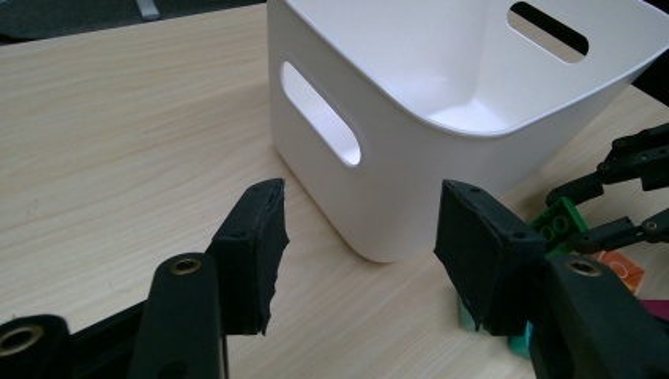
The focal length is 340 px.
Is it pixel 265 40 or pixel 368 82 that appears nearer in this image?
pixel 368 82

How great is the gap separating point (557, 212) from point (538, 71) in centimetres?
14.0

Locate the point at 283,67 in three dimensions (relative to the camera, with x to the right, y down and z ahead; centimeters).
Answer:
(-3.2, -7.8, 21.9)

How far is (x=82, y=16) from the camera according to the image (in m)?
1.419

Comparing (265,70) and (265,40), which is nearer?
(265,70)

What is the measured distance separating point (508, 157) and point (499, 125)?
0.217 m

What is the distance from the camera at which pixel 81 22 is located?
139.4cm

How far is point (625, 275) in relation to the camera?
263mm

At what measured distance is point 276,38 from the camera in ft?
0.688

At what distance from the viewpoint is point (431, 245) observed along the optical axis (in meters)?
0.275

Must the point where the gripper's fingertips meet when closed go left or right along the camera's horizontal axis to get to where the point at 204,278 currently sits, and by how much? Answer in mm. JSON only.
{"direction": "left", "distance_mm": 35}

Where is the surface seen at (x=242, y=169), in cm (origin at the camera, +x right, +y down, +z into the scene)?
(-7.7, -1.6, 29.3)

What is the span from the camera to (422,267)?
0.863 ft

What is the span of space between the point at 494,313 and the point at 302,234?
19.8 centimetres

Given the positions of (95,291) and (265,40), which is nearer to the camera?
(95,291)

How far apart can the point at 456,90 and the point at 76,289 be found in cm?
39.4

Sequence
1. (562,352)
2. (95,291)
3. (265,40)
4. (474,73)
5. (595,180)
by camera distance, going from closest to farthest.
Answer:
(562,352), (95,291), (595,180), (474,73), (265,40)

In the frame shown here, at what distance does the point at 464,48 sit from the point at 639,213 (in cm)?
24.0

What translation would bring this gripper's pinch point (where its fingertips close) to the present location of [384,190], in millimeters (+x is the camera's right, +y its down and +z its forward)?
(17, -6, 69)

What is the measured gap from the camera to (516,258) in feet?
0.231

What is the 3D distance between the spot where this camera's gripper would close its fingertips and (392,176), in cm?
6.2

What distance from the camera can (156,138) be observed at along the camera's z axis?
0.300 metres

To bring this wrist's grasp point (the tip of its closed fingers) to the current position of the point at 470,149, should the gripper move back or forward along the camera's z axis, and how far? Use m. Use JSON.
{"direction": "forward", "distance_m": 0.029}

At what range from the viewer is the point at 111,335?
0.208 ft

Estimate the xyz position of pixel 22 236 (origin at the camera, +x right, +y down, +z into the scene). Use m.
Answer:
(-0.213, 0.033, 0.233)

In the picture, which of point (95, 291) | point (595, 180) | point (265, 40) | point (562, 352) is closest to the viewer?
point (562, 352)

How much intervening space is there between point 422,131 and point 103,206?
24.1cm
